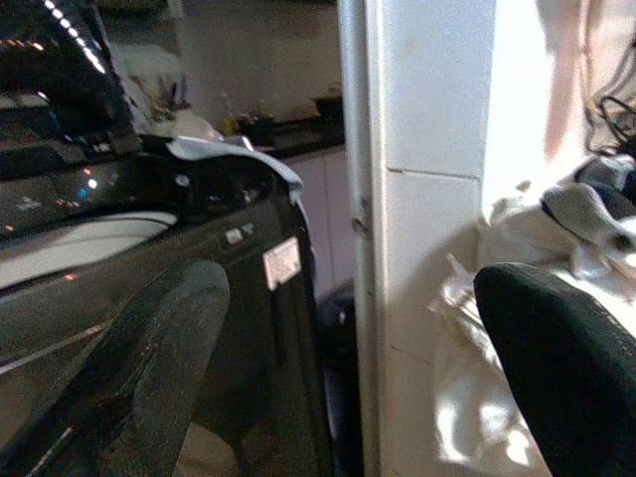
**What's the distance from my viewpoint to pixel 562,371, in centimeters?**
Roughly 7.1 centimeters

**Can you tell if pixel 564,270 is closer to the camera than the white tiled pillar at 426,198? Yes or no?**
Yes

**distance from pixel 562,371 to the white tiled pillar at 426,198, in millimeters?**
Roughly 430 millimeters

